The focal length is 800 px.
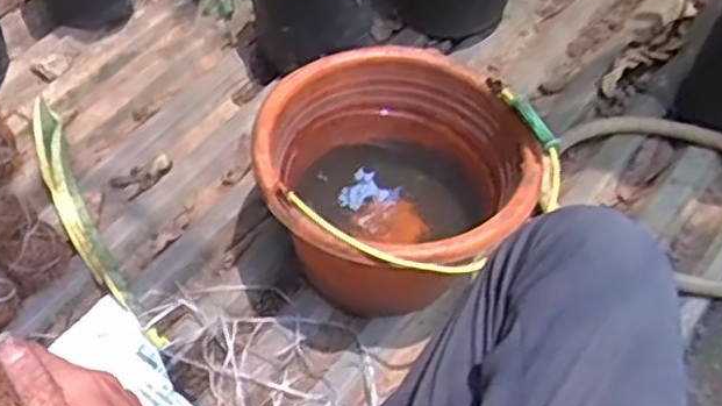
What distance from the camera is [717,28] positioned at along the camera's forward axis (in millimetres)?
1127

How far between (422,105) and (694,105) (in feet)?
1.387

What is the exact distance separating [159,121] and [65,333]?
0.352 m

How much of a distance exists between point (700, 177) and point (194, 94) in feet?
2.167

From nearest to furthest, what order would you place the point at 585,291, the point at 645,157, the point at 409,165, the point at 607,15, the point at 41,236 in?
the point at 585,291
the point at 41,236
the point at 409,165
the point at 645,157
the point at 607,15

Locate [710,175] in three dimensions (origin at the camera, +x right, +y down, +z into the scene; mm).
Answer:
(422, -30, 1065)

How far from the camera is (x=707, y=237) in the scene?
39.52 inches

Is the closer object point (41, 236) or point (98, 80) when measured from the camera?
point (41, 236)

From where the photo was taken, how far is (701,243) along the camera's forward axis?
3.280 feet

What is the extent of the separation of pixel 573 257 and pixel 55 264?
24.12 inches

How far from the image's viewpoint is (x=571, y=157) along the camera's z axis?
3.543 feet

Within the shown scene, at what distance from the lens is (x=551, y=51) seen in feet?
4.062

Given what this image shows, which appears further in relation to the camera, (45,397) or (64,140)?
(64,140)

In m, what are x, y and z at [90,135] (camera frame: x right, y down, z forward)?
(-0.363, -0.091, 1.041)

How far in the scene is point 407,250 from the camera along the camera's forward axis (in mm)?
731

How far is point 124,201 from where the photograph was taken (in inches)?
39.03

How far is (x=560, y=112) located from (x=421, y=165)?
0.939 feet

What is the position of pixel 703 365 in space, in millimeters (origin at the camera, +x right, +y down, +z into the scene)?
(352, 172, 881)

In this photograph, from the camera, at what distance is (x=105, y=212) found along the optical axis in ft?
3.190

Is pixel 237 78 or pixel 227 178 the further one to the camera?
pixel 237 78

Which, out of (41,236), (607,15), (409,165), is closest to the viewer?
(41,236)

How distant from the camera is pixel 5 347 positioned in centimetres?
38.9

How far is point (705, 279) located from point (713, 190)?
15.7cm
